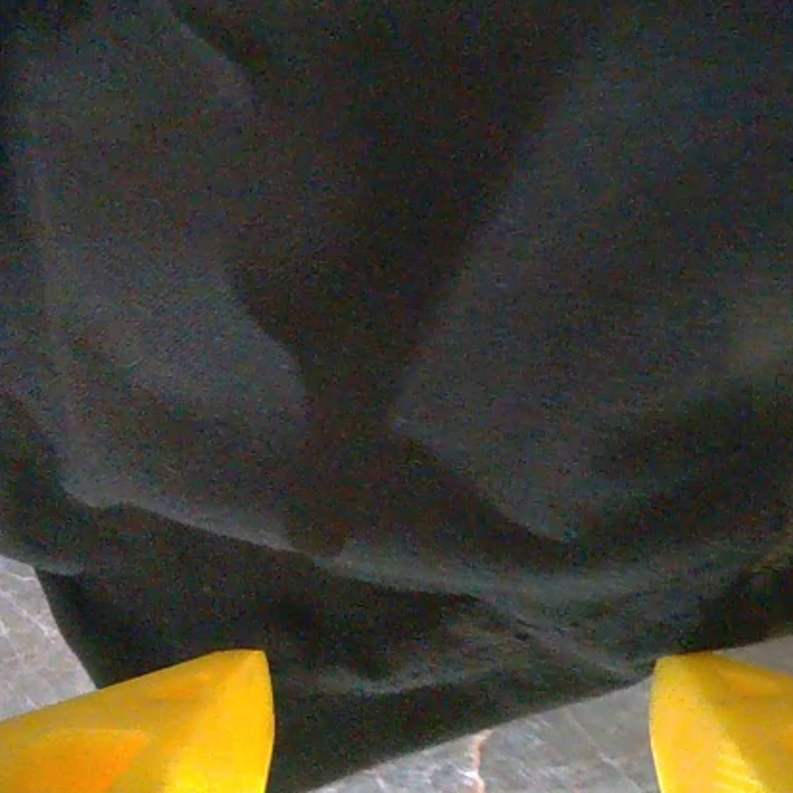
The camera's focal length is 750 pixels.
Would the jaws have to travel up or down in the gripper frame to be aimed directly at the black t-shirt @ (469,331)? up
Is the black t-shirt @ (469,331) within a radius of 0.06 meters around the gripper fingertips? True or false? true
